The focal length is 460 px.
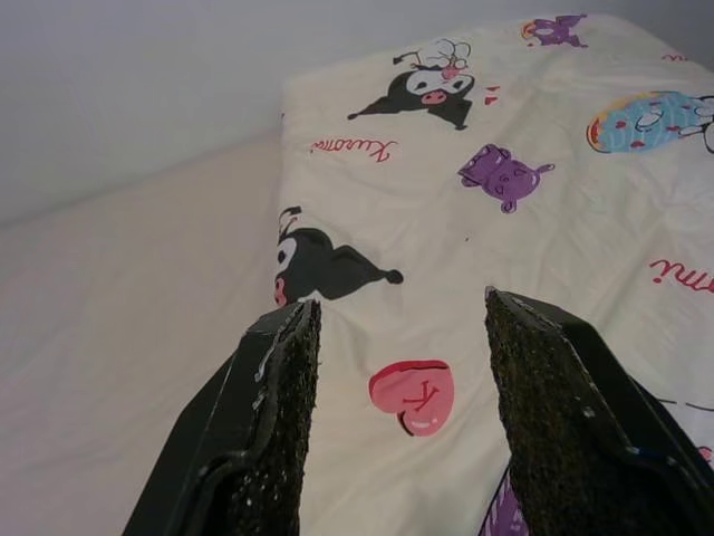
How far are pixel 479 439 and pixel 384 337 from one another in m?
0.125

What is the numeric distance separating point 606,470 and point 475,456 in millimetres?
283

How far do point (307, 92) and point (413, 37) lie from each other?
0.719ft

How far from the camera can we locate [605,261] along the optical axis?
42.0 centimetres

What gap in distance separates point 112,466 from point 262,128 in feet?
2.148

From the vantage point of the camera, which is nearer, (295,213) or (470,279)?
(470,279)

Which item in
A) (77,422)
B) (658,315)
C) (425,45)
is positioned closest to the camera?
(658,315)

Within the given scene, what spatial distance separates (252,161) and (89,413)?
49.7 centimetres

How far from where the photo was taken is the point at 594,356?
71 mm

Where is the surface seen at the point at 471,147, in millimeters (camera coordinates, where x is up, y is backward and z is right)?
(162, -601, 146)

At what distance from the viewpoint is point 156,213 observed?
0.816m

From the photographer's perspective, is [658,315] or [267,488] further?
[658,315]

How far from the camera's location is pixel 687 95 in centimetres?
56.3

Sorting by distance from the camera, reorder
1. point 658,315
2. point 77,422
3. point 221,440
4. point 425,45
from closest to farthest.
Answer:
point 221,440 → point 658,315 → point 77,422 → point 425,45

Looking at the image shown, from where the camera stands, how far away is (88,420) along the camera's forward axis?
52.4 centimetres

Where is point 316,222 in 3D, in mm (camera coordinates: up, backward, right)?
(59, -562, -55)

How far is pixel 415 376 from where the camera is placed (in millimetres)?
379

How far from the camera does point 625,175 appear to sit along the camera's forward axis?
49.2 centimetres

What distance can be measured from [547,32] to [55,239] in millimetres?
956

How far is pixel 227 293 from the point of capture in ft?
1.996

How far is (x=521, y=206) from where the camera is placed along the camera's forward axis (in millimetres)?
501

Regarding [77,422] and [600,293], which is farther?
[77,422]

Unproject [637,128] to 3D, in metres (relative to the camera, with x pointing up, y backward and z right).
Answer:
(0.168, -0.537, 0.328)
